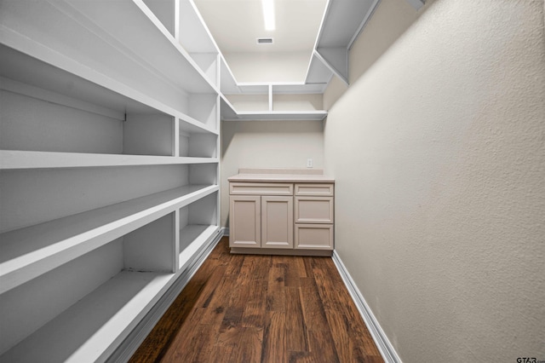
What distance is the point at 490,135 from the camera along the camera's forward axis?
616 mm

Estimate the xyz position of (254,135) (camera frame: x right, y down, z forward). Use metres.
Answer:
(-0.26, -0.64, 3.17)

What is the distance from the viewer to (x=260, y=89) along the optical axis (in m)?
3.01

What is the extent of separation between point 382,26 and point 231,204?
80.2 inches

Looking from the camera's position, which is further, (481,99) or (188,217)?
(188,217)

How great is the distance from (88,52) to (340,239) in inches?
88.9

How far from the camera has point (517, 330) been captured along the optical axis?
549 millimetres

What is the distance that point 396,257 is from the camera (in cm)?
111

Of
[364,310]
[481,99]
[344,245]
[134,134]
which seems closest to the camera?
[481,99]

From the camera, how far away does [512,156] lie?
1.84 ft

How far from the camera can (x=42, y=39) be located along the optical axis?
87 centimetres

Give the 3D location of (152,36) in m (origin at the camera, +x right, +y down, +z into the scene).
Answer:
(-0.58, -0.71, 1.10)

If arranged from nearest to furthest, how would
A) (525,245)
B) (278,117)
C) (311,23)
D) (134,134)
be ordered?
(525,245) → (134,134) → (311,23) → (278,117)

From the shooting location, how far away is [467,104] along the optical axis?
0.69 m

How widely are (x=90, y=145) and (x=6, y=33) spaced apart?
77cm

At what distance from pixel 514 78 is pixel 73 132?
1551mm

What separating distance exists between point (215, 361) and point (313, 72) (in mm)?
2617

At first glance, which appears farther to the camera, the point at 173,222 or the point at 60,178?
the point at 173,222

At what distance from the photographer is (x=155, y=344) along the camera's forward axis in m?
1.27

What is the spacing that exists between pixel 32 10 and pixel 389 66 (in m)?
1.54

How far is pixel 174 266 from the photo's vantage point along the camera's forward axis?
126 centimetres

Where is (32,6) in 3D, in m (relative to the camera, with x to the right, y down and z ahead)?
(-0.89, -0.65, 0.84)

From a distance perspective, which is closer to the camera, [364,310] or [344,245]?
[364,310]
